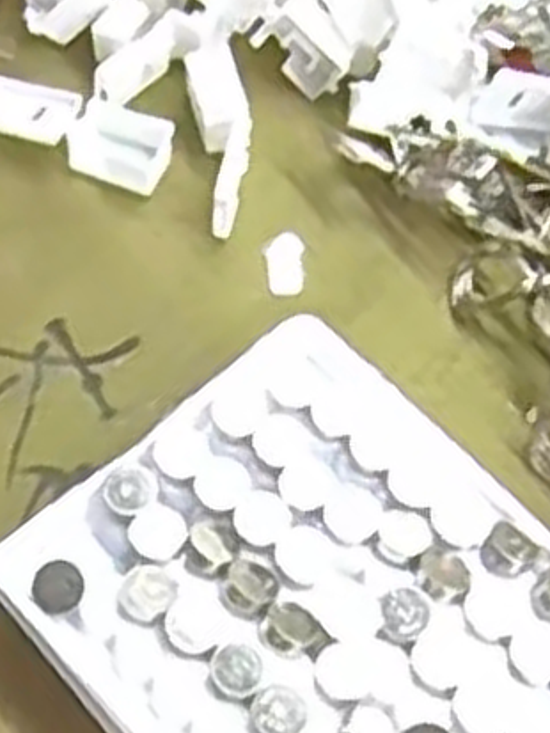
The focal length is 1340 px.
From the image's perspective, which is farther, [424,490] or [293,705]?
[424,490]

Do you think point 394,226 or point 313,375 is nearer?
point 313,375

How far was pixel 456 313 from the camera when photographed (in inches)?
13.48

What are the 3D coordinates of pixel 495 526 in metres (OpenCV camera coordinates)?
(0.046, 0.033, 0.287)

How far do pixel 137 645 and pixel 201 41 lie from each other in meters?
0.171

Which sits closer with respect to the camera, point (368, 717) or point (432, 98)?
point (368, 717)

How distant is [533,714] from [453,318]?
106mm

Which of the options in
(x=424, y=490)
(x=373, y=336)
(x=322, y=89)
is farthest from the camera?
(x=322, y=89)

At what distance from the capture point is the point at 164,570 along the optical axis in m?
0.278

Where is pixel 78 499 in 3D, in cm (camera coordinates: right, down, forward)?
(-4.2, 2.8, 28.6)

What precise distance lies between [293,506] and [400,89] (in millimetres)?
127

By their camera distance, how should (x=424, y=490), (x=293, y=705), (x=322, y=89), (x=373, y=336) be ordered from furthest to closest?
(x=322, y=89), (x=373, y=336), (x=424, y=490), (x=293, y=705)

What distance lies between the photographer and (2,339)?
0.331 meters

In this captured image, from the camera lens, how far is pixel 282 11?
1.191ft

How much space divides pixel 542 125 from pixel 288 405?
122 mm

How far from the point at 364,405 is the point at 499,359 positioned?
5.1 cm

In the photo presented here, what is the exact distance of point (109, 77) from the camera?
0.359 m

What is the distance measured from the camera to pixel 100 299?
1.114 ft

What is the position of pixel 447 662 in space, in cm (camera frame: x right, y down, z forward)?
(3.4, 5.8, 27.3)

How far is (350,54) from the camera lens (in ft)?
1.206

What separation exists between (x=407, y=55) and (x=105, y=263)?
0.096 m

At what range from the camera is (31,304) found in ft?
1.105

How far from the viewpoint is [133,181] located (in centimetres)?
35.1
